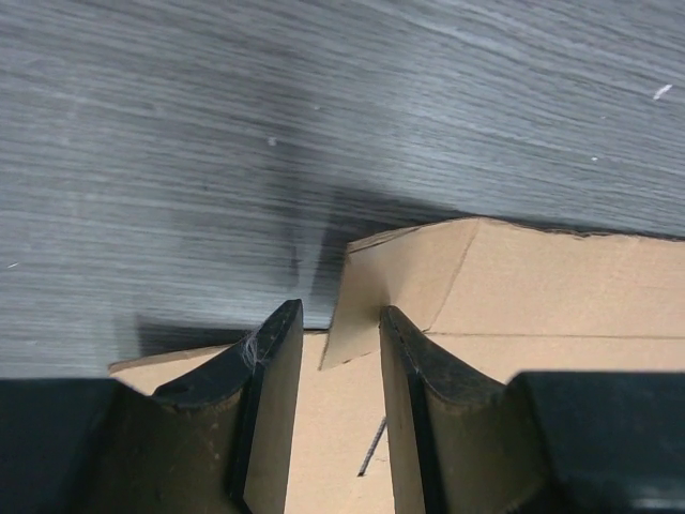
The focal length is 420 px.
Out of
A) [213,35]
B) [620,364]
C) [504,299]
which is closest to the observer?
[213,35]

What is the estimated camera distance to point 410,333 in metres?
0.11

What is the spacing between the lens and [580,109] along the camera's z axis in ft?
0.45

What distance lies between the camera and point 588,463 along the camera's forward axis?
0.03 m

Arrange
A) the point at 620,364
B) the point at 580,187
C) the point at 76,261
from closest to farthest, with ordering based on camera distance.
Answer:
the point at 76,261 < the point at 580,187 < the point at 620,364

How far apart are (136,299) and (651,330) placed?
9.67 inches

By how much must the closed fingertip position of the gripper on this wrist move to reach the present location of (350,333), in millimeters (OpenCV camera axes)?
(5, 13, 21)

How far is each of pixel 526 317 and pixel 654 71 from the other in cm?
10.7

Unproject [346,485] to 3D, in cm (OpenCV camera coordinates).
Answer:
(0.2, 13.7, 25.2)

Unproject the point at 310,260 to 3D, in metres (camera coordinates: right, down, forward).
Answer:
(-0.012, 0.001, 0.152)

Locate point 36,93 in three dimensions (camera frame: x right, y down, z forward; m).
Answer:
(-0.077, -0.042, 0.105)

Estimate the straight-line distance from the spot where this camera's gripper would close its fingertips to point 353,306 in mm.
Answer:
14

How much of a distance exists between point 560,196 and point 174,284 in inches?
5.71

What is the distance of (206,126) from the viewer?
0.12 metres

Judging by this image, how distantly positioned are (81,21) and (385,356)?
119mm

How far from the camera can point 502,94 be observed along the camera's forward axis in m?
0.13

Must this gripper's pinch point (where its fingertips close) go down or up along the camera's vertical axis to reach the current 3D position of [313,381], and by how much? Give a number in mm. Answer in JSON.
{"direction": "down", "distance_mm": 38}

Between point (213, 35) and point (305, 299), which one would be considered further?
point (305, 299)

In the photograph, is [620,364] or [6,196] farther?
[620,364]

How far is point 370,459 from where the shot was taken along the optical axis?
0.24 metres

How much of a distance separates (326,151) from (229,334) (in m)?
0.08

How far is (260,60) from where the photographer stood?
111mm

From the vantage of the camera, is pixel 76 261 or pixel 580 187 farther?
pixel 580 187

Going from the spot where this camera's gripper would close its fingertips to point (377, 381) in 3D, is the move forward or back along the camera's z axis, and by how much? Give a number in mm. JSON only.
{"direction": "forward", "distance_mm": 49}

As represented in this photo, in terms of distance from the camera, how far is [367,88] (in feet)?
0.40

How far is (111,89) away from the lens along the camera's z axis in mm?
108

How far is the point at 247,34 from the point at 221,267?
0.07 metres
